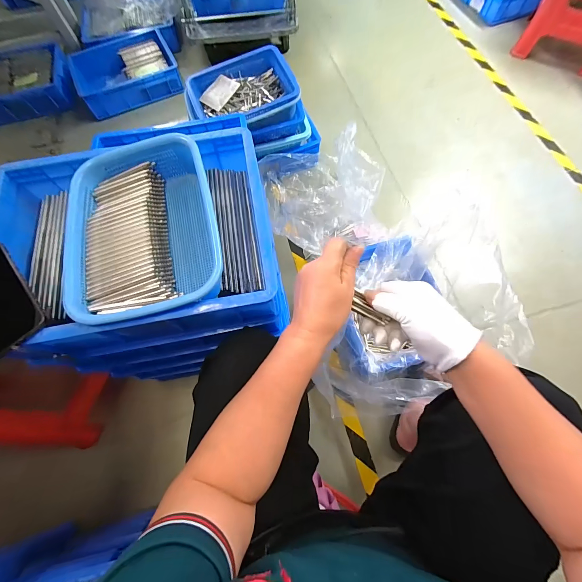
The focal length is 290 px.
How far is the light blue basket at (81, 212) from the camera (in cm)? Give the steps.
Opposite edges: (141, 140), (141, 316)
Real size: about 26.9 cm
Apparent size = 316 - 140 = 176 px
Distance from the camera = focal length * real size / apparent size = 290 * 26.9 / 176 = 44.3 cm
